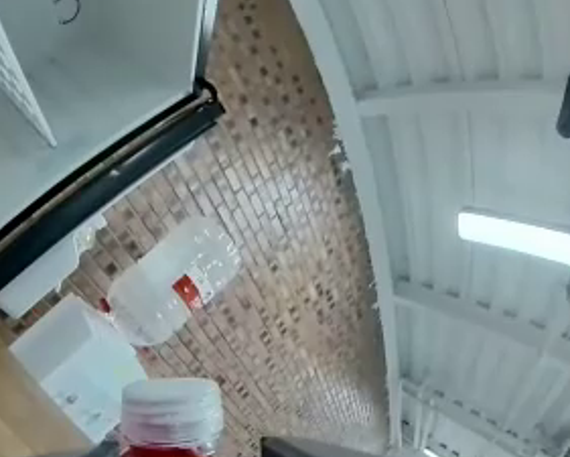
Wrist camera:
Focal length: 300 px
<question>Figure out whether the point at column 341, row 96 or the point at column 122, row 220 is nearer the camera.</question>
<answer>point at column 122, row 220</answer>
<question>Figure out whether the point at column 155, row 439 or the point at column 3, row 242 is nearer the camera.</question>
<answer>point at column 155, row 439</answer>
<question>Figure out whether the point at column 293, row 403 or the point at column 443, row 260 is nearer the camera.</question>
<answer>point at column 293, row 403</answer>
<question>How far is the point at column 274, row 293 from where the picture was taken in m? Number only.</question>
<answer>1.74</answer>
<question>Next, the distance between the point at column 293, row 403 and the point at column 341, row 96. (Unit: m) Number only.</question>
<answer>2.10</answer>
